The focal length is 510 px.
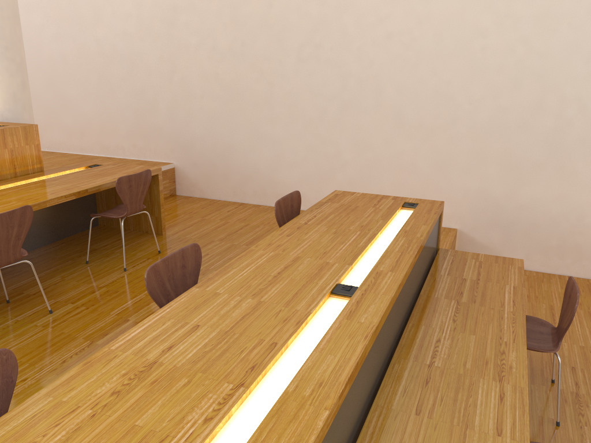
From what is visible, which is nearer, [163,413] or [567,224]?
[163,413]

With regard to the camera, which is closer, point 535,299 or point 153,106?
point 535,299

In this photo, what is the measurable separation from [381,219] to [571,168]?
90.6 inches

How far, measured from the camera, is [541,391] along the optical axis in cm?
292

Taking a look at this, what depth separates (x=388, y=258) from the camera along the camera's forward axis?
2373mm

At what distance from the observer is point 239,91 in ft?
17.4

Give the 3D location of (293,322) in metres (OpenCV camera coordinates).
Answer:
(-0.01, 0.35, 1.78)

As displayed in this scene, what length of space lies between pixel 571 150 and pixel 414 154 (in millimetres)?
1303

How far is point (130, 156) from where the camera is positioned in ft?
19.9

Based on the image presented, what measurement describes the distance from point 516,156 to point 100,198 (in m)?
3.74

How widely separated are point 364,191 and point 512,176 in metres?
1.36

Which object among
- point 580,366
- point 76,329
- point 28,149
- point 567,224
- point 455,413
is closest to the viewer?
point 455,413

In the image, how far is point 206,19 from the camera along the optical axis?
5.23 metres

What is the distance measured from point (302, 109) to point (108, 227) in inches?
85.8

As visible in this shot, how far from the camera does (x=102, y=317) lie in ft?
10.1

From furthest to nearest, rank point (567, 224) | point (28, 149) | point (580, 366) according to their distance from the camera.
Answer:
1. point (567, 224)
2. point (28, 149)
3. point (580, 366)

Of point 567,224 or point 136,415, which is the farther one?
point 567,224

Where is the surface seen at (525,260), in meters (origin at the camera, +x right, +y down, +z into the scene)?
(2.09, 0.35, 4.66)

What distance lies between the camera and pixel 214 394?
139 centimetres

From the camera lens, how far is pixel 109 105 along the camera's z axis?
19.6 feet

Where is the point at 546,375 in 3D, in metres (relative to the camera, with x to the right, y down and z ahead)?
(1.51, 0.93, 3.07)

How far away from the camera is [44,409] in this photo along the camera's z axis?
1.32 m

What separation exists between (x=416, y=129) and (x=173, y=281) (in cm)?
323
